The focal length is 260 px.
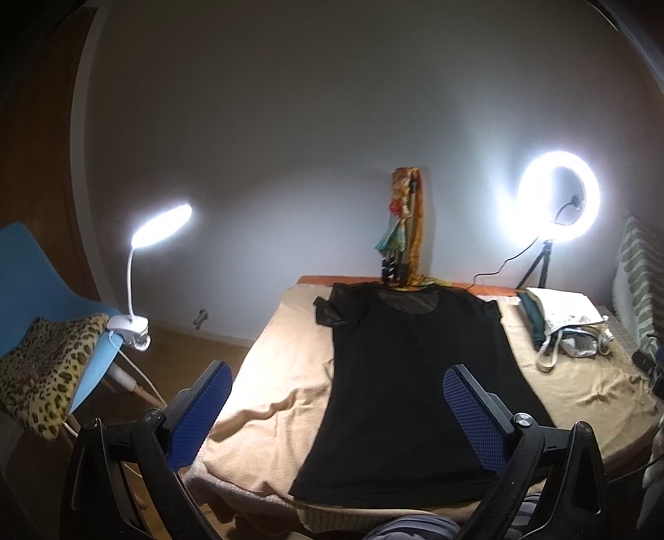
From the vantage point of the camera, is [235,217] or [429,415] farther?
[235,217]

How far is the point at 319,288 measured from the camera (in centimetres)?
68.9

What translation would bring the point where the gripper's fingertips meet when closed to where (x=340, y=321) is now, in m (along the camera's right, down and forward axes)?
(0.012, 0.041, 0.419)

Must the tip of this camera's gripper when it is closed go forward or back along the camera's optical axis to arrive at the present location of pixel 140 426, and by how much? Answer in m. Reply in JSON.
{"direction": "back", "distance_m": 0.075}

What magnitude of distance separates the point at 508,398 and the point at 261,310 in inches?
31.78

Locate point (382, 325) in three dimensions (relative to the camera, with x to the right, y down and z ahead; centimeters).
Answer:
(10.1, 8.2, 53.4)

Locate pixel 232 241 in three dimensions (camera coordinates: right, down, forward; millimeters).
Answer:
(-335, -147, 782)

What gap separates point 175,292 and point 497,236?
120.9 cm

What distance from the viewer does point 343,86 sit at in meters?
0.52

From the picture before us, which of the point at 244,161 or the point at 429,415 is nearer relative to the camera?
the point at 429,415

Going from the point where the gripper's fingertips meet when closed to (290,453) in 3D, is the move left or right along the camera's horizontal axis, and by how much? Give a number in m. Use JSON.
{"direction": "left", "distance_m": 0.059}

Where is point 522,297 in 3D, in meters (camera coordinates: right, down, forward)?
(0.507, 0.028, 0.550)

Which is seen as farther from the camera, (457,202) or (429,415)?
(457,202)

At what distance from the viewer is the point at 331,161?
2.046 ft

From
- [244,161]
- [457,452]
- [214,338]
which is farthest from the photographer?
[214,338]

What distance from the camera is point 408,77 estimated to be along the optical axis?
474mm

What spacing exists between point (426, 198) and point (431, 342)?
386 millimetres

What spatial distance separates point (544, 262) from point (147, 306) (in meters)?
1.63

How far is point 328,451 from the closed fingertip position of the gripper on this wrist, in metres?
0.24

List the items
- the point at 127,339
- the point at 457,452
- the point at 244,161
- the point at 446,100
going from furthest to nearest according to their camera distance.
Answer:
the point at 244,161, the point at 446,100, the point at 127,339, the point at 457,452

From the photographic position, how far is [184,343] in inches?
38.40

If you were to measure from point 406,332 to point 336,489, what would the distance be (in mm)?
343

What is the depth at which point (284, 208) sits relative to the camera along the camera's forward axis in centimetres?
70.7

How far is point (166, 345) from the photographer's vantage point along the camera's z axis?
0.95 metres

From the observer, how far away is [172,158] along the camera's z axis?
2.171ft

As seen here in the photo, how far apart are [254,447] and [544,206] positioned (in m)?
0.86

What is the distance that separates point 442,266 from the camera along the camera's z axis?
712 mm
